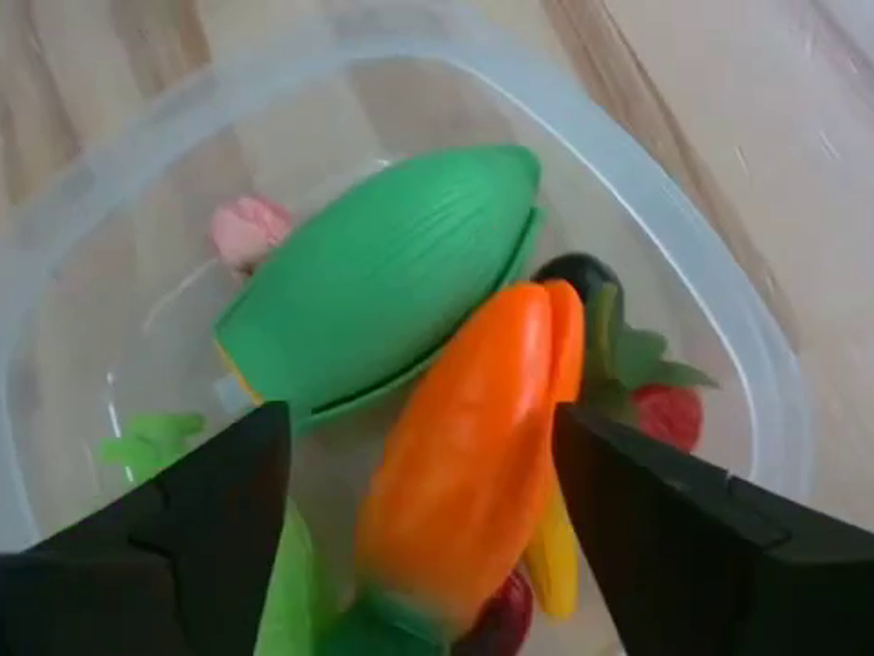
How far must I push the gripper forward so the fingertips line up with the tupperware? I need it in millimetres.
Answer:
122 mm
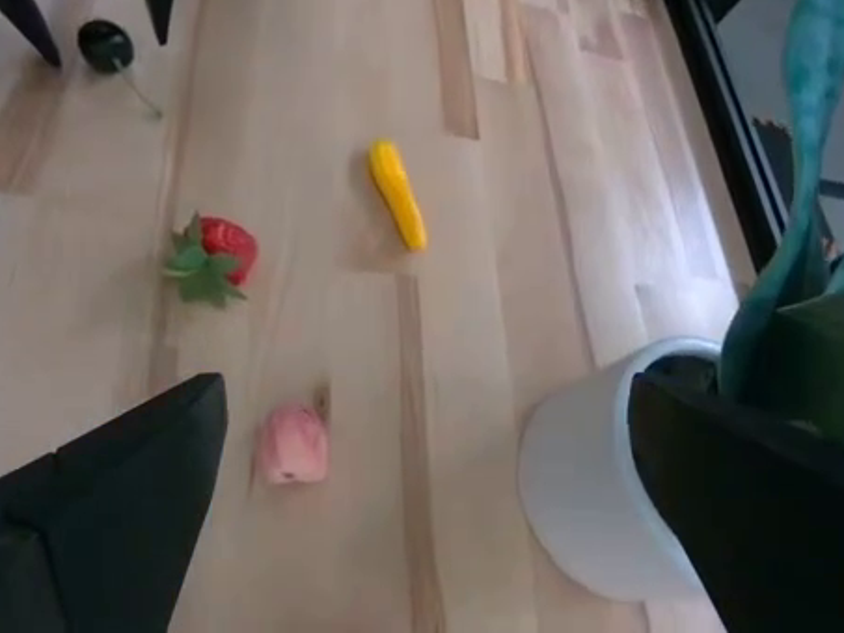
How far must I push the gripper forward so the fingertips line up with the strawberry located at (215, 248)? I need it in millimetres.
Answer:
142 mm
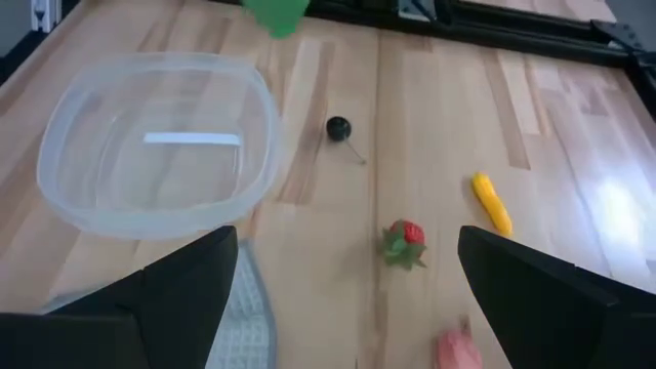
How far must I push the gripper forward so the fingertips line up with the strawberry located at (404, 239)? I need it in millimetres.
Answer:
128 mm
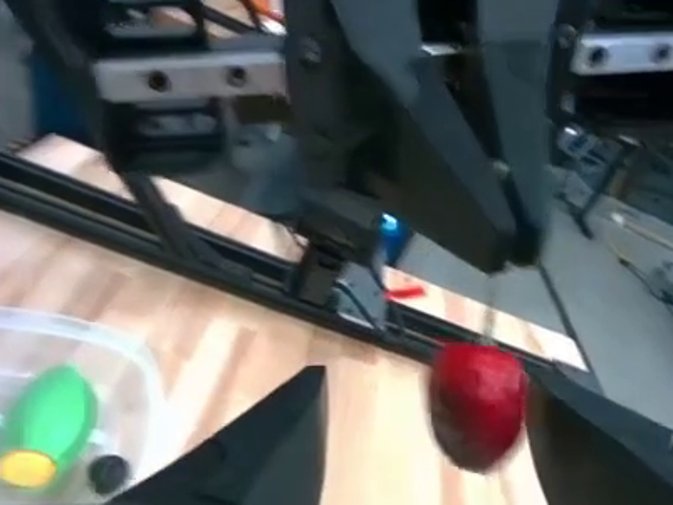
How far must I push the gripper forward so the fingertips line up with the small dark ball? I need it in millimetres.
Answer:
187 mm
